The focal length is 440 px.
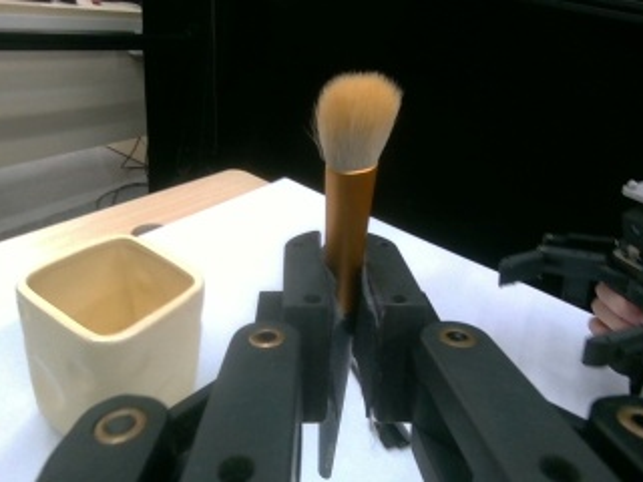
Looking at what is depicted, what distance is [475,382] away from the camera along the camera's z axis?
0.203 ft

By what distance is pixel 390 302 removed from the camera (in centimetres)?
7.8

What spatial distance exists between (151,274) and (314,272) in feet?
0.747

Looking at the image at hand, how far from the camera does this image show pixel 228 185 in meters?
0.682

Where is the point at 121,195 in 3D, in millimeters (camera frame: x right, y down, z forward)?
(-891, -202, 1888)

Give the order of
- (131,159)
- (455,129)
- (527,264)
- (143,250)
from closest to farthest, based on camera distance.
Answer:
(143,250) < (527,264) < (455,129) < (131,159)

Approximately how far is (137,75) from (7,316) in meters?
1.590

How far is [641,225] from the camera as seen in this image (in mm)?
328

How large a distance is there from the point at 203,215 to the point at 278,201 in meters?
0.119

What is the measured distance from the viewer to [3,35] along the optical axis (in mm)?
871

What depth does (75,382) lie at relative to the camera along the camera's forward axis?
225 mm

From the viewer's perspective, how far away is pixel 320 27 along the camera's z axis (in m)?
1.214

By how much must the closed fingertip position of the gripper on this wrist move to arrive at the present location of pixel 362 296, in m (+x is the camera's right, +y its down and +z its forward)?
(0.005, 0.004, -0.025)

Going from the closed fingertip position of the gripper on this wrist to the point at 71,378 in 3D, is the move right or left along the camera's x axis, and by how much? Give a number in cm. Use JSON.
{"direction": "left", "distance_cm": 13.7}

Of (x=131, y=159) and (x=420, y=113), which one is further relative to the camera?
(x=131, y=159)

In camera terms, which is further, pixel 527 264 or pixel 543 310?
pixel 543 310

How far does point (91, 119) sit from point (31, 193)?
1.251 ft

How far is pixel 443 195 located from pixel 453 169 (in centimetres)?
7.6

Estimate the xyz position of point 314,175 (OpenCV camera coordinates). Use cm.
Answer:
(-2.4, -20.9, 139.7)

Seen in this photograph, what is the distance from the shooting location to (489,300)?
20.47 inches

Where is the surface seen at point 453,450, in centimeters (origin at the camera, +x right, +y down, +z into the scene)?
(2.1, 3.3, 6.9)

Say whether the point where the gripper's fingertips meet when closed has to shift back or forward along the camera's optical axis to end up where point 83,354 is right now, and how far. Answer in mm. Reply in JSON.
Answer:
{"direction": "forward", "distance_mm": 97}

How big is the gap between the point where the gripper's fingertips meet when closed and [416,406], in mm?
44

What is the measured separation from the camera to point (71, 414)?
0.795ft

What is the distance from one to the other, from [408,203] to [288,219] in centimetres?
74.5

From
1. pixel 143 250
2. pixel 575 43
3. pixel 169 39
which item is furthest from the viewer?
pixel 169 39

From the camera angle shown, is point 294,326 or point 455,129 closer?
point 294,326
